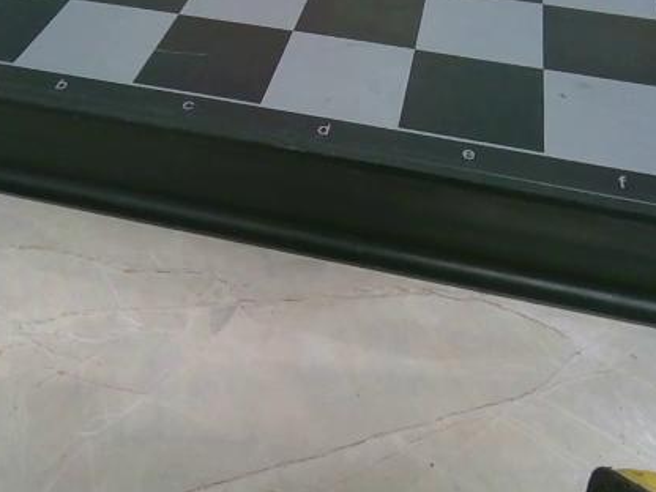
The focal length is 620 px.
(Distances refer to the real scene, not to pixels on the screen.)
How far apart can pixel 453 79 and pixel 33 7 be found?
5.63 inches

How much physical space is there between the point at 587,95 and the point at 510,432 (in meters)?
0.10

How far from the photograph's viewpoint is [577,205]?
163mm

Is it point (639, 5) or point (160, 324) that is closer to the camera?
point (160, 324)

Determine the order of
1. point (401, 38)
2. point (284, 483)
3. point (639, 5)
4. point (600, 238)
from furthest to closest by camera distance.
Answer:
point (639, 5) → point (401, 38) → point (600, 238) → point (284, 483)

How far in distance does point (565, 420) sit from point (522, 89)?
0.10m

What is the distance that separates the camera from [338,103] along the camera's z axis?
0.18m

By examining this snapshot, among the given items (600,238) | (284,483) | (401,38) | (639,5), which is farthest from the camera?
(639,5)

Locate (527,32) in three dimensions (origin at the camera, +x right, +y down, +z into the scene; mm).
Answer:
(65, -70, 212)

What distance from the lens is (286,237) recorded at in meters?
0.19

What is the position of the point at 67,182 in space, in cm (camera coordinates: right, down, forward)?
(-8.6, -2.1, 19.9)

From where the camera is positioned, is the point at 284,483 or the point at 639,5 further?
the point at 639,5

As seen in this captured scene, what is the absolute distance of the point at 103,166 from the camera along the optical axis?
7.49 inches

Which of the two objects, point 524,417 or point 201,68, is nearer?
point 524,417

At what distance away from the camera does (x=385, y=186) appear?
174mm

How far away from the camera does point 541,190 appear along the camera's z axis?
16.3 cm

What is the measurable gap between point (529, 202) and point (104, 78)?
0.13 metres

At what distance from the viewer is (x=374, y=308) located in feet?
0.61

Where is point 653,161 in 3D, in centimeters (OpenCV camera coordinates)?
(8.7, -2.2, 17.4)

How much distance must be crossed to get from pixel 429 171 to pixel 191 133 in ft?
0.21

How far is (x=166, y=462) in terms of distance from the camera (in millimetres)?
150

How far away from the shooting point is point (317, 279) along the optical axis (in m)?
0.19

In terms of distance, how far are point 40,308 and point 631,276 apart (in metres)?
0.17
